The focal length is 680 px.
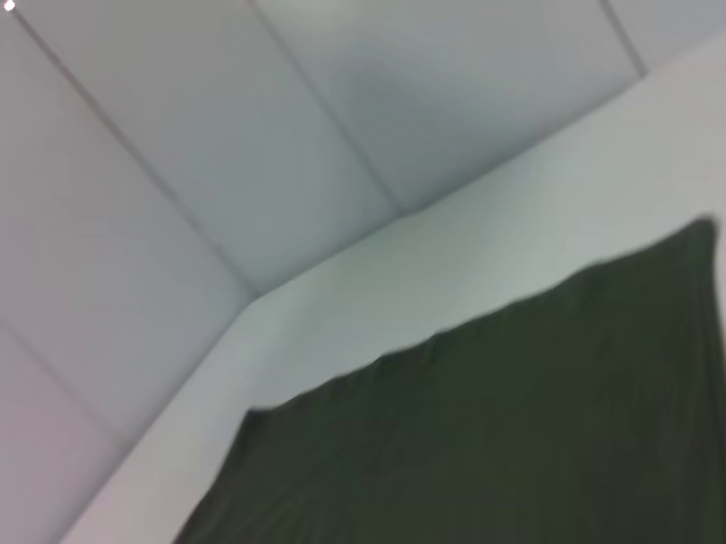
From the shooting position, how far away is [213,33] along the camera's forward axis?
1.002 m

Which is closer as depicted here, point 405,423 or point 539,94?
point 405,423

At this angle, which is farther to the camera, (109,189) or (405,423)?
(109,189)

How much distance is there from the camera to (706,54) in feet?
2.557

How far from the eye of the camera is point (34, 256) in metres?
1.024

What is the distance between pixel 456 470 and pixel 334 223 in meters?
0.691

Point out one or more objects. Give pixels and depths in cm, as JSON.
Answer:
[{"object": "shirt", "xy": [511, 431], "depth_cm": 46.5}]

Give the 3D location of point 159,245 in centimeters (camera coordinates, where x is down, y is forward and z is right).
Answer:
(-5.0, 118.6, -36.1)

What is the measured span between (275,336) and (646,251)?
606 mm

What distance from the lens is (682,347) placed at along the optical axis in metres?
0.423

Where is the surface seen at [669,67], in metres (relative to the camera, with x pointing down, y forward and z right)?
(-0.245, 0.818, 0.354)

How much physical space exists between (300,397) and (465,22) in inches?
19.78

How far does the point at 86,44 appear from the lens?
43.21 inches

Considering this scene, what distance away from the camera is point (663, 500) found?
0.340 metres

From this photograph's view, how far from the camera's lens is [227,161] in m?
1.127

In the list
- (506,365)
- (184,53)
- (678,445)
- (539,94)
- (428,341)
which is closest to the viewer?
(678,445)

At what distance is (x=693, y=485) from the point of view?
1.104ft
